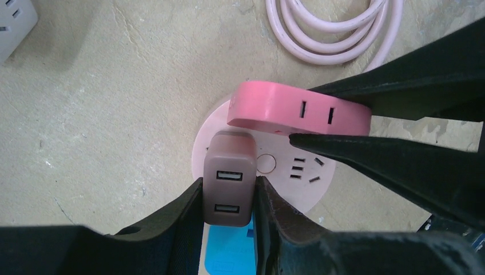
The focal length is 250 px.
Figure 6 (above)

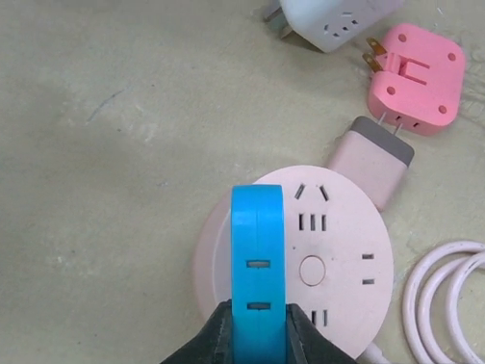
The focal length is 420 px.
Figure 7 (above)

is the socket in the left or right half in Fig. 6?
Left
